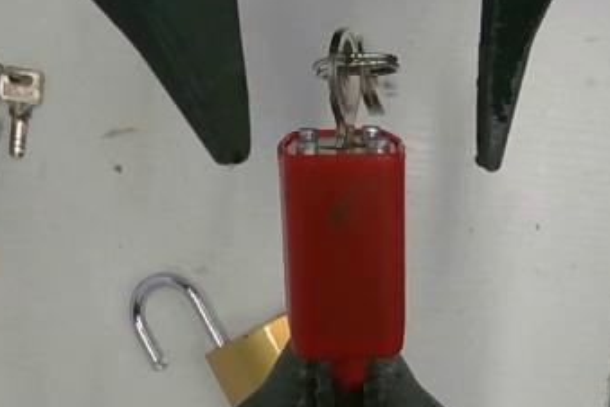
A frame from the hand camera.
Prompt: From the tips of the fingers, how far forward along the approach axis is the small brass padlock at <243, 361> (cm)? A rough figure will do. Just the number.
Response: 8

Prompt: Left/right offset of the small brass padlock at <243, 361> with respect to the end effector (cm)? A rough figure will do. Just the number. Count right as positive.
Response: -5

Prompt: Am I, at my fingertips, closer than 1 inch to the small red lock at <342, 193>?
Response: No

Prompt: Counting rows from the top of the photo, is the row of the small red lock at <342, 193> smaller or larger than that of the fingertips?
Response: Smaller

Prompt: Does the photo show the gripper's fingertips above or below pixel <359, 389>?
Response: Above

